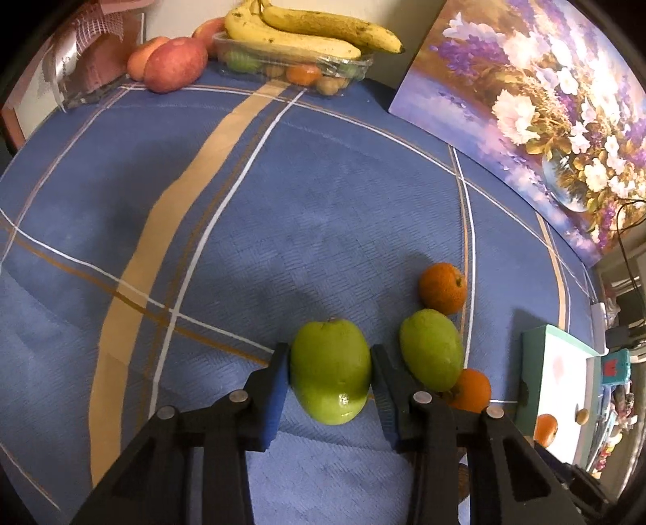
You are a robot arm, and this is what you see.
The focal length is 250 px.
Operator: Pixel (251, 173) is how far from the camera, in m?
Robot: roughly 0.160 m
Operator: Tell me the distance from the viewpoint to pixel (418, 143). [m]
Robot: roughly 0.231 m
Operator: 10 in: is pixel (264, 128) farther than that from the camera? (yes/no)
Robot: no
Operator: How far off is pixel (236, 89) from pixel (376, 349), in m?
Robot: roughly 0.282 m
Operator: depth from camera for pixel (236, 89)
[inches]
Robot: roughly 7.6 in
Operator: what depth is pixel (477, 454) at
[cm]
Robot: roughly 5.5 cm
